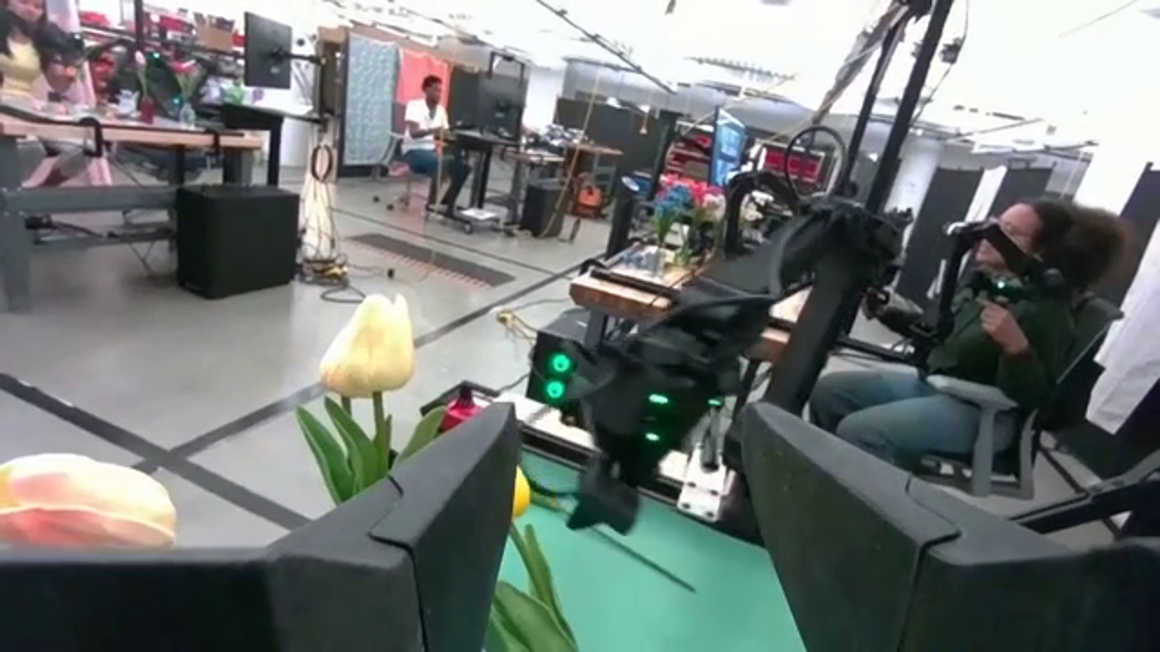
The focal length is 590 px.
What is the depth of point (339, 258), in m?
4.278
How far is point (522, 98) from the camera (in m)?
5.628
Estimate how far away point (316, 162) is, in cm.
444.0
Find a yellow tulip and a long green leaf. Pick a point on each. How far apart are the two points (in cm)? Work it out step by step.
Yellow tulip: pixel (368, 361), depth ≈ 27.6 cm
Long green leaf: pixel (323, 446), depth ≈ 30.8 cm
Offset across the image ≈ 5.9 cm
Depth offset = 30.8 − 27.6 = 3.2 cm
Distance = √(offset across the image² + depth offset²) = √(5.9² + 3.2²) = 6.7 cm
